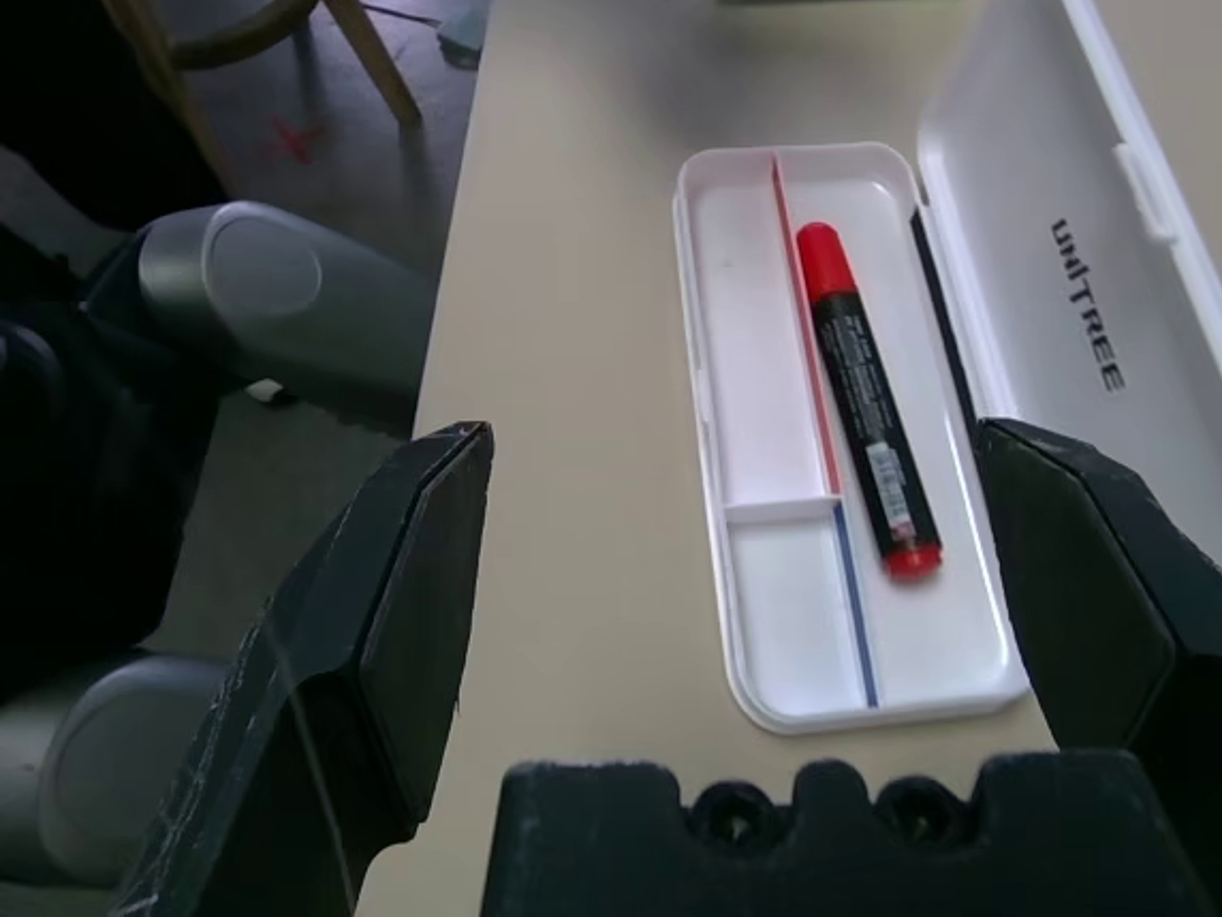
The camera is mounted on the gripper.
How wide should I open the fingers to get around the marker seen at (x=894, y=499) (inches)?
0.6 inches
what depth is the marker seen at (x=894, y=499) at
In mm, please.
247 millimeters
